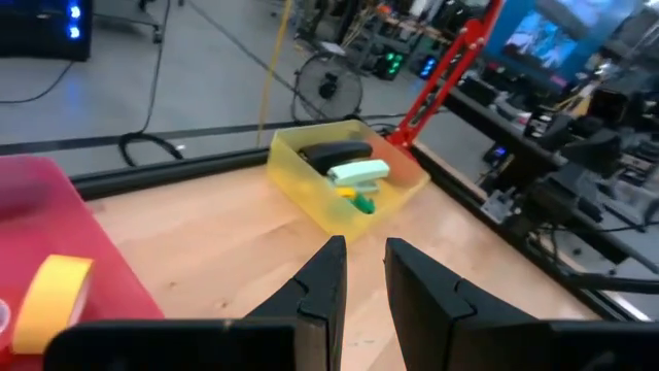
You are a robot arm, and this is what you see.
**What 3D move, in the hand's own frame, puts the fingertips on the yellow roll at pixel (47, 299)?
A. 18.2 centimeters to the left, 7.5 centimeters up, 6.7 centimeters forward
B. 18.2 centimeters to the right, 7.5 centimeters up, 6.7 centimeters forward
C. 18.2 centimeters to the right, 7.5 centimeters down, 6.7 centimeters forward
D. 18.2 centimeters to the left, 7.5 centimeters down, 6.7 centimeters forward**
D

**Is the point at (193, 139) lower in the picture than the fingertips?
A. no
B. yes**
A

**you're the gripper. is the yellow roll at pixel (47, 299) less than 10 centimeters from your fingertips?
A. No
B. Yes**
A

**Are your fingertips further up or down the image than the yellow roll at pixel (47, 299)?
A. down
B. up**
B

